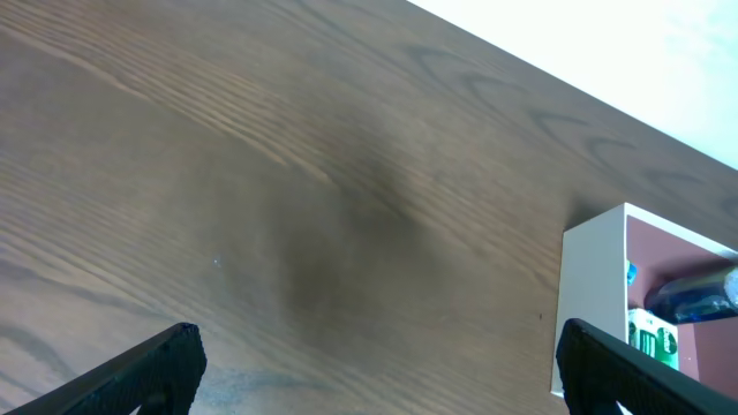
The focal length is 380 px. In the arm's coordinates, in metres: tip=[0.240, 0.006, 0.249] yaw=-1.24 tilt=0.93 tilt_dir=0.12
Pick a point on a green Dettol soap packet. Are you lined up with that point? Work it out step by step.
Green Dettol soap packet: pixel (652, 333)
Spot straight below the gripper: (286, 372)
Error right in the image ≈ 0.376 m
Error up in the image ≈ 0.043 m
Image right, in the arm's axes = (cos(yaw), sin(yaw)) = (cos(-1.24), sin(-1.24)) = (0.325, -0.946)
Image up, in the arm's axes = (-sin(yaw), cos(yaw)) = (0.946, 0.325)
Move = error right × image right + error up × image up = 0.376 × (0.325, -0.946) + 0.043 × (0.946, 0.325) = (0.163, -0.342) m
Target = tip + move = (0.240, 0.006) + (0.163, -0.342) = (0.403, -0.336) m
Distance to move = √(0.163² + (-0.342)²) = 0.379 m
Lined up (within 0.02 m)? 0.379 ≥ 0.02, so no
